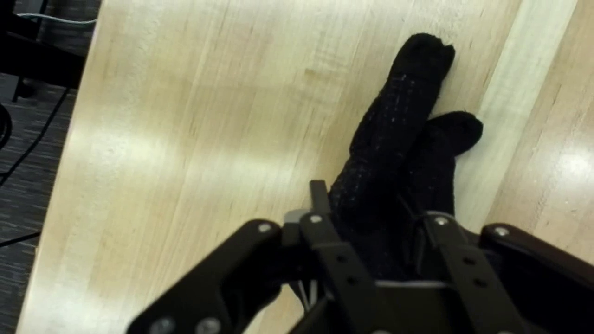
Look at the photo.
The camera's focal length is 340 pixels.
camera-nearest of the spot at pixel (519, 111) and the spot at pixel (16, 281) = the spot at pixel (519, 111)
